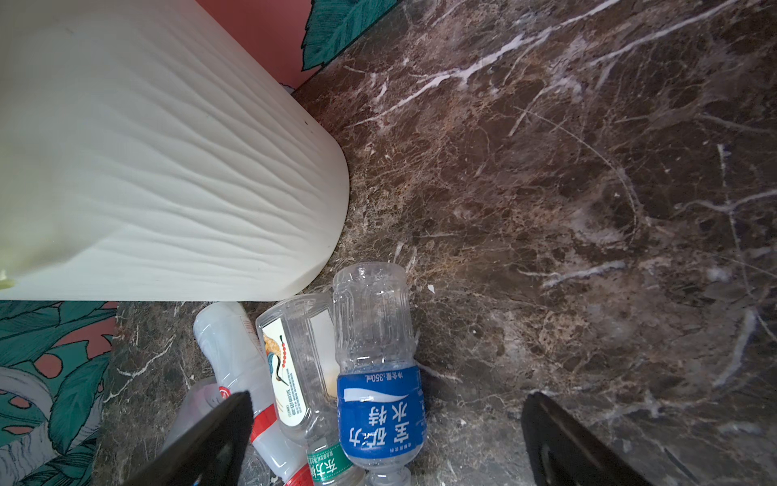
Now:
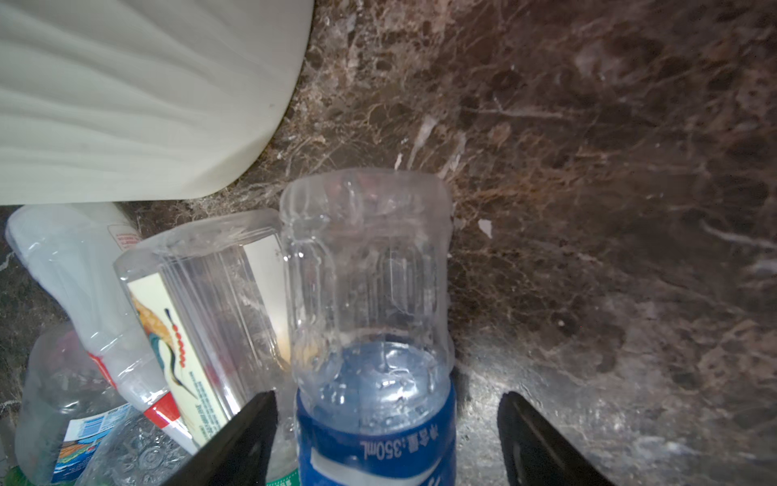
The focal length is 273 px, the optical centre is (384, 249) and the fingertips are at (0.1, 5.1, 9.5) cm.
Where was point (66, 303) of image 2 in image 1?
[214, 361]
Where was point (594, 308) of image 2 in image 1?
[487, 319]
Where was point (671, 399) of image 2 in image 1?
[534, 363]
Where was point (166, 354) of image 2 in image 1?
[275, 362]
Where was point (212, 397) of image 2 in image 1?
[296, 383]
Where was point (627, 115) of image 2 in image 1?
[477, 230]
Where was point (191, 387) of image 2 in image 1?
[285, 379]
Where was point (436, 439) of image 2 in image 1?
[401, 378]
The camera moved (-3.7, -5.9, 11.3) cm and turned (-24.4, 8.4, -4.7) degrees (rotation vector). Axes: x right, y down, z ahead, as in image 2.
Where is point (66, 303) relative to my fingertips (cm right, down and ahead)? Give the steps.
Match in image 1: (214, 361)
Lens distortion: small
With the camera's turn undone = (214, 361) rotated by (24.4, -8.4, 4.7) degrees = (163, 228)
Disparity in x = 163 - 66 = 97 px
Pixels from centre = 163 - 384 = -221 px
Depth = (focal length · move right - pixels from centre · move ahead) / disparity = (273 · (-3.7) - (-221) · 11.3) / 97 = (-1010.1 - (-2497.3)) / 97 = 1487.2 / 97 = 15.3 cm
Right of the camera ≈ -17.9 cm
Down from the camera ≈ 2.8 cm
From the fingertips = (right, down, depth) - fingertips = (-17.9, 2.8, 15.3) - (0.1, 5.1, 9.5) = (-18.0, -2.3, 5.8) cm
Between the fingers? no
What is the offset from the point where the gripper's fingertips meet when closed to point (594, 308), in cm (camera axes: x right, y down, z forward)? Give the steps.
Match in image 1: (487, 319)
Lens distortion: small
With the camera's turn undone = (487, 319) rotated by (24.4, -8.4, 4.7) degrees = (440, 206)
Disparity in x = 440 - 594 = -154 px
Pixels from centre = 440 - 384 = 56 px
Depth = (focal length · move right - pixels from centre · move ahead) / disparity = (273 · (-3.7) - 56 · 11.3) / (-154) = (-1010.1 - 632.8) / (-154) = -1642.9 / (-154) = 10.7 cm
Right of the camera ≈ 8.3 cm
Down from the camera ≈ 2.1 cm
From the fingertips = (right, down, depth) - fingertips = (8.3, 2.1, 10.7) - (0.1, 5.1, 9.5) = (8.2, -3.0, 1.2) cm
Between the fingers? no
